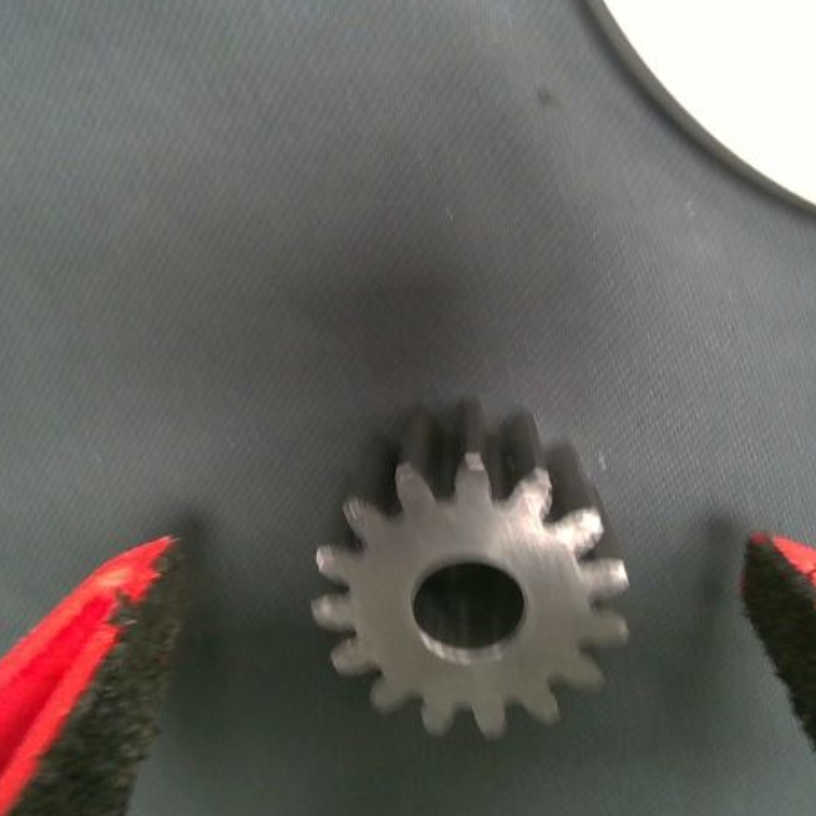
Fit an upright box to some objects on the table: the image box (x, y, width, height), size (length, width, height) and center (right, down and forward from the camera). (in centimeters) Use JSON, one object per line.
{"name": "metal gear", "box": [313, 403, 315, 335], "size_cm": [4.0, 4.0, 2.3], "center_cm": [0.9, 2.2, 10.3]}

